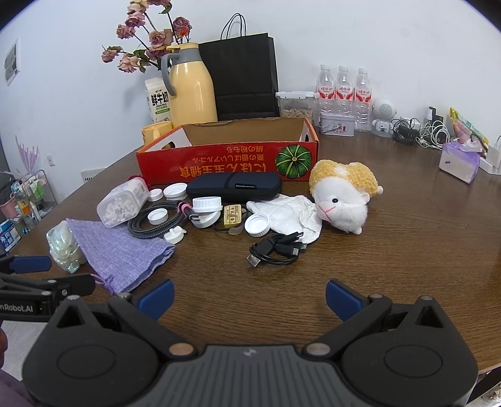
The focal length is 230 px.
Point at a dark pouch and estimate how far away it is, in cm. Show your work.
Pixel: (234, 187)
Edge pixels: (187, 187), (281, 187)
Size in pixels = 281 - 187 = 94 px
Actual size ≈ 14.0 cm
Depth = focal length × actual size / size in pixels = 230 × 14.0 / 94 = 34.3 cm
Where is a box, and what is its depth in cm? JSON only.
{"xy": [282, 146], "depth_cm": 34.6}
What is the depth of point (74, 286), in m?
0.145
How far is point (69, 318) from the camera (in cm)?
6.2
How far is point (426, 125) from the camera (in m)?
0.572
